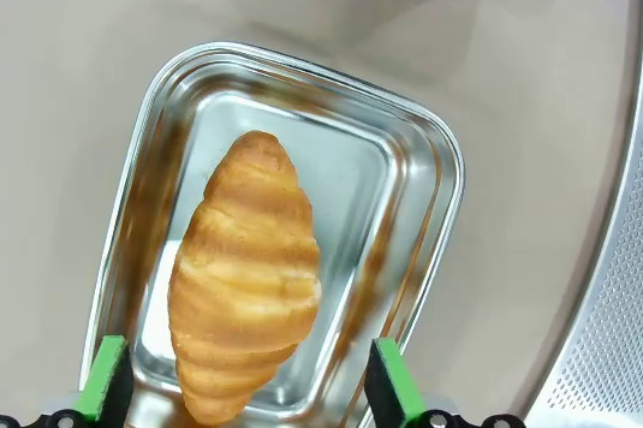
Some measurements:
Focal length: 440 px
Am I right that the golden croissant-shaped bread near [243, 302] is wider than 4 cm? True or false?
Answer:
True
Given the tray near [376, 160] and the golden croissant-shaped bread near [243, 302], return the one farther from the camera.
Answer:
tray
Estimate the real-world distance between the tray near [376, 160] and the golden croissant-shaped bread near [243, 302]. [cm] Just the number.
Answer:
9.4
